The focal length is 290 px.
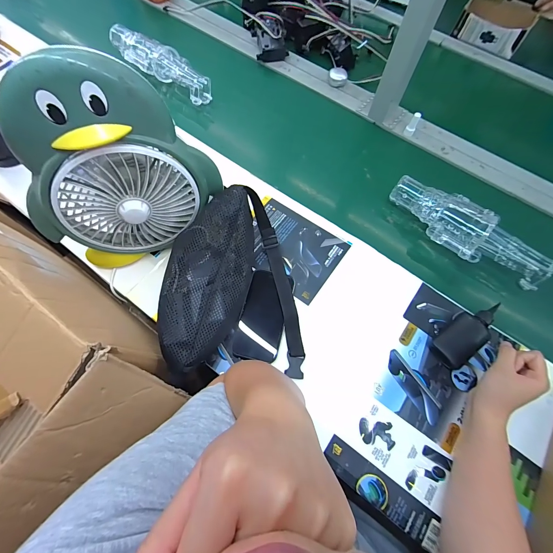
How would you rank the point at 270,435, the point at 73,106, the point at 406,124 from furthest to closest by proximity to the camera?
the point at 406,124 → the point at 73,106 → the point at 270,435

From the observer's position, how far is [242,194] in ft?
1.421

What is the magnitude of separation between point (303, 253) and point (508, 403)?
363mm

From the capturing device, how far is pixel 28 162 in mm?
328

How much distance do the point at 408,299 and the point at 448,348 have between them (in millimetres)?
96

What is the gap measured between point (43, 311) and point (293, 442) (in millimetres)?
272

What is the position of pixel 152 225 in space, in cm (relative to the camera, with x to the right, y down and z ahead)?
(-19.5, -7.9, 45.3)

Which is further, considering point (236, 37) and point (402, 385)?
point (236, 37)

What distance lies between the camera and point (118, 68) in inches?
11.81

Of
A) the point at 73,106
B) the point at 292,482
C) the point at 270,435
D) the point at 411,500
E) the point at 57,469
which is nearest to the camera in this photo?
the point at 292,482

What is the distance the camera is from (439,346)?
1.514 ft

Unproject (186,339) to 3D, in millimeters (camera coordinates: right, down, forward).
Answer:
(-124, 86, 395)

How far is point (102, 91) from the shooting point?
0.297m

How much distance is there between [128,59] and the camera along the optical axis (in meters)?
0.665

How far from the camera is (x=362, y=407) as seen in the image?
439 millimetres

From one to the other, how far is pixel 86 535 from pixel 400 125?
821mm

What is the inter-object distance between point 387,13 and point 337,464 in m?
1.166

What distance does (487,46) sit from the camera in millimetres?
792

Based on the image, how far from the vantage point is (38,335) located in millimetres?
276

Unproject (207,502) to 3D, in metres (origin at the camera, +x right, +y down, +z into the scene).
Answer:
(-0.027, 0.090, 0.114)

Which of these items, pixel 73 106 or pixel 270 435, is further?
pixel 73 106

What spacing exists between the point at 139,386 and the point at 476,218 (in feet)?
1.901

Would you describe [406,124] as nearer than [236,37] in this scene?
Yes
